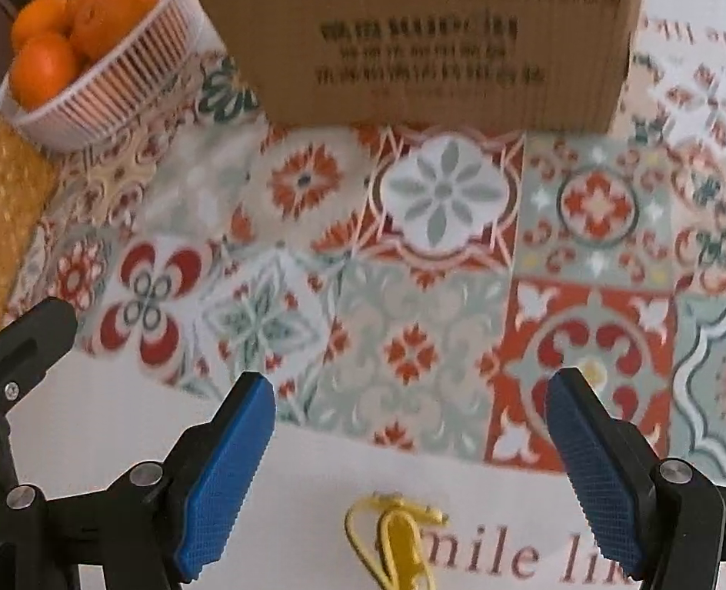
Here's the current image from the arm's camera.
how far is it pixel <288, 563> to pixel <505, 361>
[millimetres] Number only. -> 159
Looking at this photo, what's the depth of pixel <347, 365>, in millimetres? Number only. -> 254
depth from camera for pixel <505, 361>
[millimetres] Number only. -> 232
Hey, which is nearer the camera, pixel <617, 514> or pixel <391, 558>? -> pixel <617, 514>
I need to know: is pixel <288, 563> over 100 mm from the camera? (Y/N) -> Y
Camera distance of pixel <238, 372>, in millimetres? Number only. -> 269
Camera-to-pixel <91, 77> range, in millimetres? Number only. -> 314
